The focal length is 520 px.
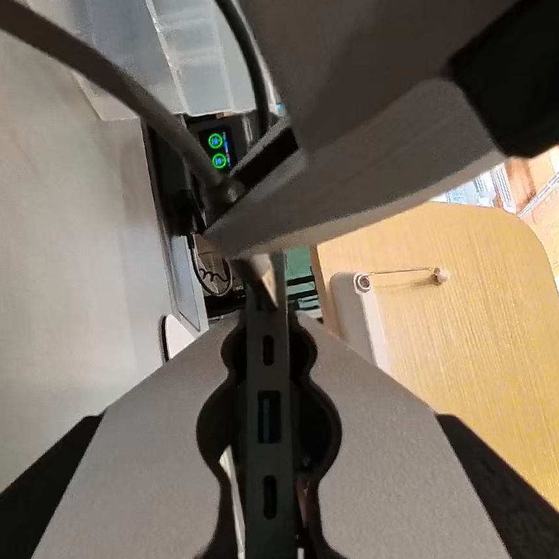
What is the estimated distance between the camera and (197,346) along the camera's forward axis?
11.4 centimetres

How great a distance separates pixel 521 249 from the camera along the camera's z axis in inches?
17.36

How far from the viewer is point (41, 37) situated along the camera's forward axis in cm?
8.3

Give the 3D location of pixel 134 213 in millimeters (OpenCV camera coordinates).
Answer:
(-97, -39, 356)

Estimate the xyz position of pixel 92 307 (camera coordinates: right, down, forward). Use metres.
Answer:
(-0.083, 0.015, 0.231)

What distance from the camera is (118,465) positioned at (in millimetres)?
80

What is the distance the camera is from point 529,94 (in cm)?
6.5

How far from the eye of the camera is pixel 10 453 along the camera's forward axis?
0.448ft

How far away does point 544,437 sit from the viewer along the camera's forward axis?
1.228 feet

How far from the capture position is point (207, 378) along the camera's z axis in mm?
102

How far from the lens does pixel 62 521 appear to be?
69mm
